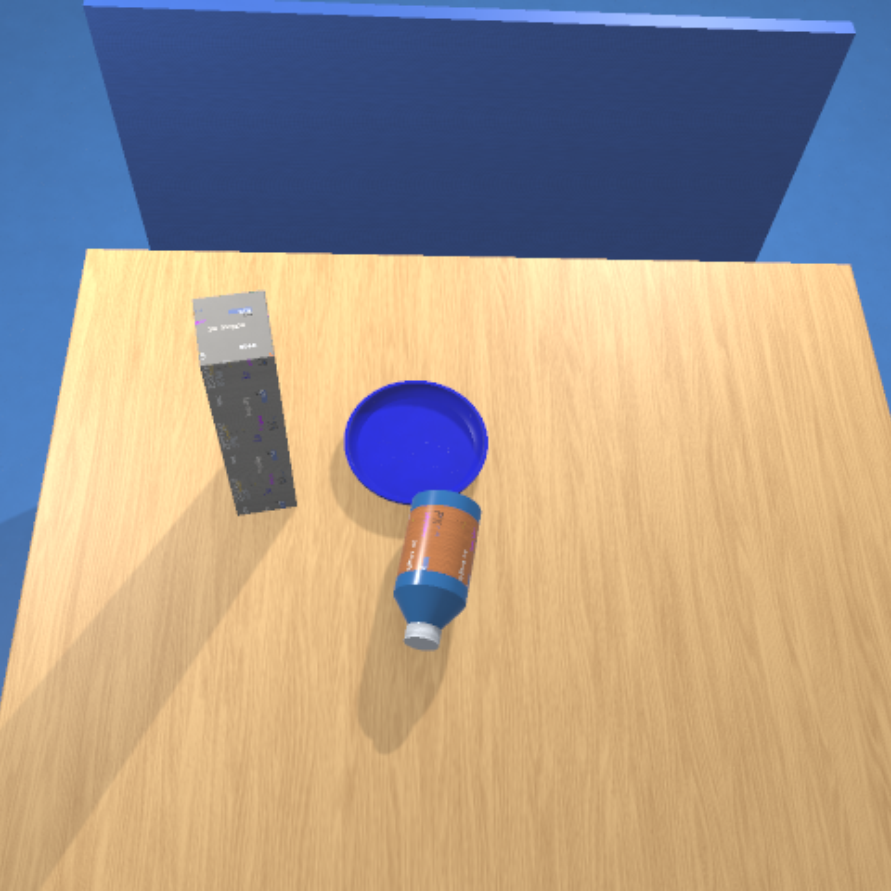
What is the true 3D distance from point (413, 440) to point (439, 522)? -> roughly 13.3cm
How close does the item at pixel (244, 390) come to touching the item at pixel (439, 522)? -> roughly 10.5cm
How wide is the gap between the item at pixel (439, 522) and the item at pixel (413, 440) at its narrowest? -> roughly 0.6cm
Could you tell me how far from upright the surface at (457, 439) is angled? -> roughly 90 deg
